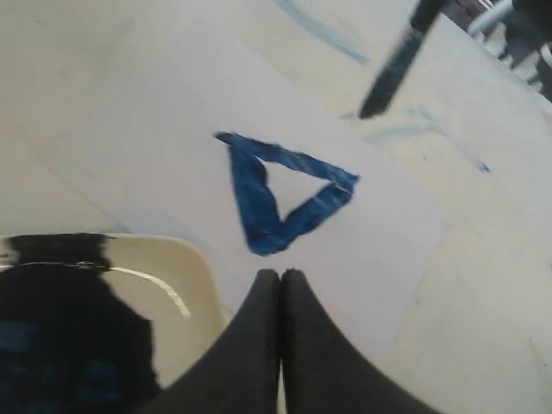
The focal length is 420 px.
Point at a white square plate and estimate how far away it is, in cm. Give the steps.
Pixel: (191, 276)
Edges: (136, 311), (210, 271)
Size in pixels = sqrt((210 - 136)^2 + (311 - 271)^2) = 84 px
Physical size: about 5.6 cm
Distance from the camera = focal length * physical size / size in pixels = 420 * 5.6 / 84 = 28.0 cm
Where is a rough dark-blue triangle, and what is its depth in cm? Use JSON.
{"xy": [280, 191], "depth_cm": 37.9}
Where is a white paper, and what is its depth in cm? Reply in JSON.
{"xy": [156, 113], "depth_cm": 36.7}
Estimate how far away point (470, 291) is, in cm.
39.7
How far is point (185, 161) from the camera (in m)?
0.36
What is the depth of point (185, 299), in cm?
30.2
